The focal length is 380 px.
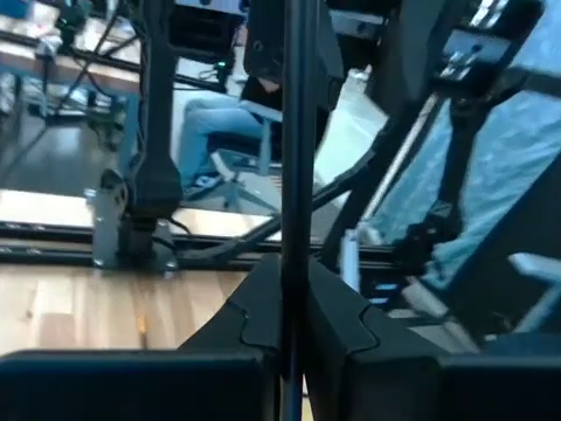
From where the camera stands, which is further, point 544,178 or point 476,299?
point 476,299

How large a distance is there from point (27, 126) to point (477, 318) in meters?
2.946

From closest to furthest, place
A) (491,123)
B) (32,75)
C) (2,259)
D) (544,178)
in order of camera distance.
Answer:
(2,259) → (32,75) → (544,178) → (491,123)

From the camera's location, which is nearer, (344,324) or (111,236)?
(344,324)

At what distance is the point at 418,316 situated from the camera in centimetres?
225.2

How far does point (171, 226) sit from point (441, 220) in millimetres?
541

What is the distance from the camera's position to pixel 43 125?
2375 mm

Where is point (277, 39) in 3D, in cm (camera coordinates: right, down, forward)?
(-0.2, -8.4, 18.5)

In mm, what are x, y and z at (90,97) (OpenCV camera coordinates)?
(-1206, -716, 2311)

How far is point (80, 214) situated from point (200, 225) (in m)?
0.215

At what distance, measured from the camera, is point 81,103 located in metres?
2.352

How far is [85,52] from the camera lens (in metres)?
1.343

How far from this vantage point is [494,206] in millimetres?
2141

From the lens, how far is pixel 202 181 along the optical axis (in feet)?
7.548

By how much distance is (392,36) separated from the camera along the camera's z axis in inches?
6.74

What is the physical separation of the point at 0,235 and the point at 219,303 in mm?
336

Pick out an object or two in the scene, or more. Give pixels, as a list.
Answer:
- shaft (285, 234)
- thin dark paintbrush (285, 176)

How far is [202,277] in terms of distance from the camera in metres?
0.621
